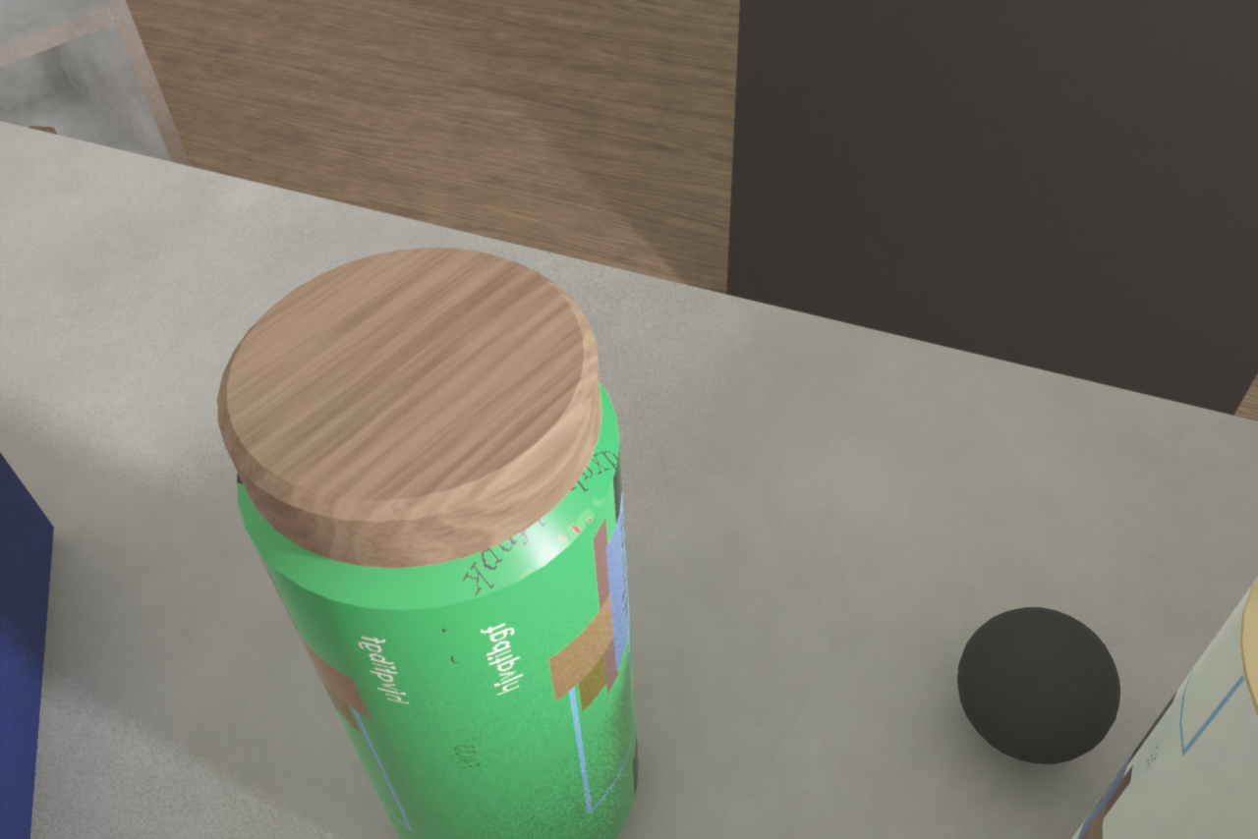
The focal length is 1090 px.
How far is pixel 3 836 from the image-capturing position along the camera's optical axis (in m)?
0.25

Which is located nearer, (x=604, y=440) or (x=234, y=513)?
(x=604, y=440)

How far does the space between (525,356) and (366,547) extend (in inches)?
1.43

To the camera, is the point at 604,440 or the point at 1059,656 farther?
the point at 1059,656

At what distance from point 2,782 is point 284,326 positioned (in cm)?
16.4

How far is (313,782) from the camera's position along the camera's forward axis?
274 mm

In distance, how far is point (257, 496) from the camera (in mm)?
154

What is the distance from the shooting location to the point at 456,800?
207 mm

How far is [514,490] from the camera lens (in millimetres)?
150

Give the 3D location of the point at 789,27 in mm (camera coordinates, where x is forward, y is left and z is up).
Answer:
(1232, -182, 445)

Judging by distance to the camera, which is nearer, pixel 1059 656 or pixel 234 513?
pixel 1059 656

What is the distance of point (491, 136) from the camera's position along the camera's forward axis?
1953 mm

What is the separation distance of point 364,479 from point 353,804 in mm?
154

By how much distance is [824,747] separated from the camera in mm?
276

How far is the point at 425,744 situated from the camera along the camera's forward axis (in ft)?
0.62

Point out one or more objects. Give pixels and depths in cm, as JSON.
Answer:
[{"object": "jar", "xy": [447, 536], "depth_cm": 15.0}]

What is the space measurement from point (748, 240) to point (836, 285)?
0.14 metres

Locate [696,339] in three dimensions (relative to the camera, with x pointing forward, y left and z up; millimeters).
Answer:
(377, -23, 28)
